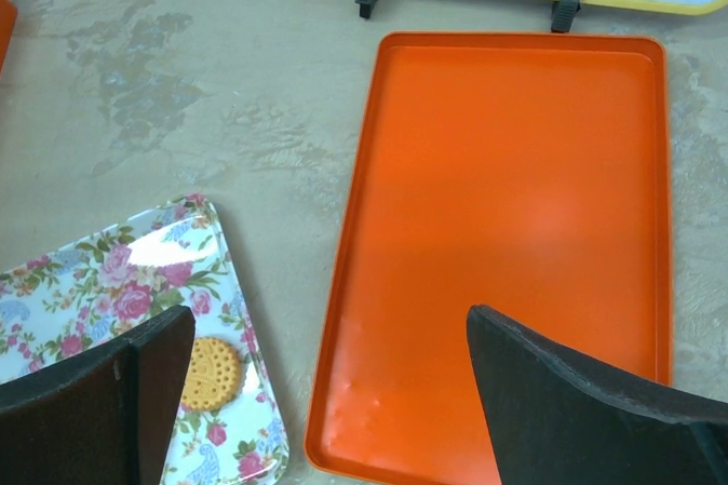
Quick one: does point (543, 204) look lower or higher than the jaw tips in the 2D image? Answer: Point (543, 204) is higher in the 2D image.
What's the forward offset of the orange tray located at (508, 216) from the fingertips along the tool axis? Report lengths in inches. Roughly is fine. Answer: Roughly 6 inches ahead of the tips.
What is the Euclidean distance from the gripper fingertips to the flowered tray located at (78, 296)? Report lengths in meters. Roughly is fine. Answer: About 0.28 meters.
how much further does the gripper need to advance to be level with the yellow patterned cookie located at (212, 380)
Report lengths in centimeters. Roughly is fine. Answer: Still 5 centimeters.
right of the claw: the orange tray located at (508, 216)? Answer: Yes.
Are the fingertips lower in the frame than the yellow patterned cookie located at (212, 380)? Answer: No.
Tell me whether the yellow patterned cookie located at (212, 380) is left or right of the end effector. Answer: Left, judging by the image.
